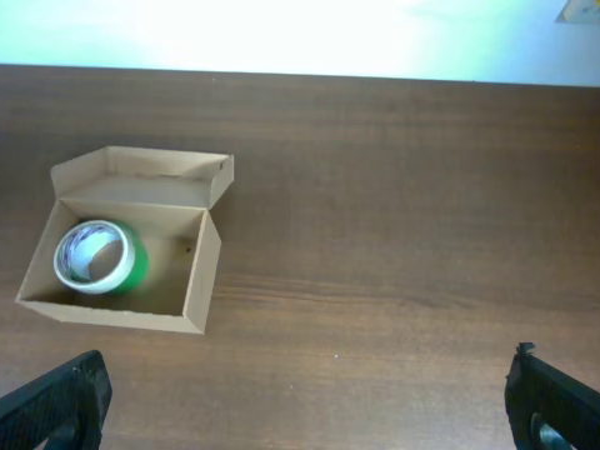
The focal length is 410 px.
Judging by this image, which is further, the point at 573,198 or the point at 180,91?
the point at 180,91

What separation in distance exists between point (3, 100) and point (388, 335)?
74.8 cm

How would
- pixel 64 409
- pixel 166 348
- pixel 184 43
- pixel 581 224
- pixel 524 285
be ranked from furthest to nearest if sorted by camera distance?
pixel 184 43 → pixel 581 224 → pixel 524 285 → pixel 166 348 → pixel 64 409

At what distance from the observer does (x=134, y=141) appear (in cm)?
67.1

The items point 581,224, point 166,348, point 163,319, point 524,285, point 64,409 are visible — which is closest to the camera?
point 64,409

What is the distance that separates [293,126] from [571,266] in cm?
47.7

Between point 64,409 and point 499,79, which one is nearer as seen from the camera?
point 64,409

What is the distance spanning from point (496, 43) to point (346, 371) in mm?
572

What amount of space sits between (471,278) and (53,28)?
2.541ft

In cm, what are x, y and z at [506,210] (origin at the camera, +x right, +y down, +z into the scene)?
(31.8, -2.2, 61.5)

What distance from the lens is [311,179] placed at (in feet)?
2.096

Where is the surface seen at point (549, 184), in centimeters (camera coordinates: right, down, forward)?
(39.9, -6.5, 63.7)

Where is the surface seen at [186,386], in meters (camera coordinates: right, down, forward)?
(-0.140, 0.201, 0.506)

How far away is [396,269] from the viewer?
0.573 metres

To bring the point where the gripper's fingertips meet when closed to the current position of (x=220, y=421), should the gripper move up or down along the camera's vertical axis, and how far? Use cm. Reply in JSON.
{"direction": "down", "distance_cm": 20.2}

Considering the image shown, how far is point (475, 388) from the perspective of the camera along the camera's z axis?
505 millimetres

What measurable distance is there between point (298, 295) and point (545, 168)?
456 mm

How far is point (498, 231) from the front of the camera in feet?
1.965

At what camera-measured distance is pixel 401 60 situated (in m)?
0.699

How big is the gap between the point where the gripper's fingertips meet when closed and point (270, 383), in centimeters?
44.6

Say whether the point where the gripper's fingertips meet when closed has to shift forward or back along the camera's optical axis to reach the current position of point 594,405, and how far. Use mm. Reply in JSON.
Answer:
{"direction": "back", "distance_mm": 28}

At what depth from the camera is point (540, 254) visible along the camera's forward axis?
1.917ft

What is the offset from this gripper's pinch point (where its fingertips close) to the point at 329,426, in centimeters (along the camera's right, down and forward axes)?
(3.4, 20.8, 39.1)

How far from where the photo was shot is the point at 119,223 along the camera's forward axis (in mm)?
546

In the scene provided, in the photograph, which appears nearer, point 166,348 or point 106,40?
point 166,348

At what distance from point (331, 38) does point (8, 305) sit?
622mm

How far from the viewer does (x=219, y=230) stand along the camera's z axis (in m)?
0.599
